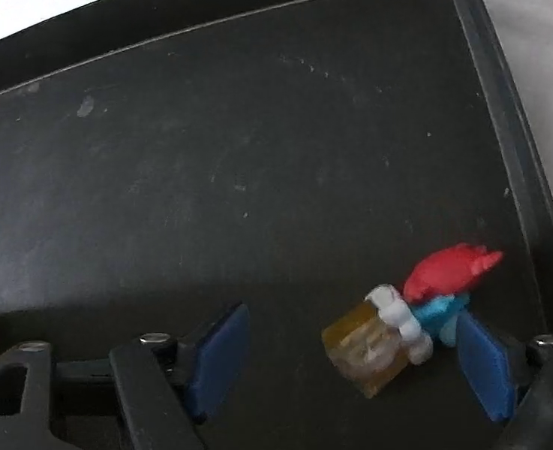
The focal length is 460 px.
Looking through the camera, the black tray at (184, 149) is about 7.7 inches away.
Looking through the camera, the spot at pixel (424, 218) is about 6.3 inches away.
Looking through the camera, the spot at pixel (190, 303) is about 7.0 inches away.
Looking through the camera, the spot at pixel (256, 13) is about 8.1 inches away.
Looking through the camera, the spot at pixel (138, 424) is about 2.9 inches away.
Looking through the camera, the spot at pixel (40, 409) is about 2.9 inches away.
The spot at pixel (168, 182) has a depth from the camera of 7.6 inches.
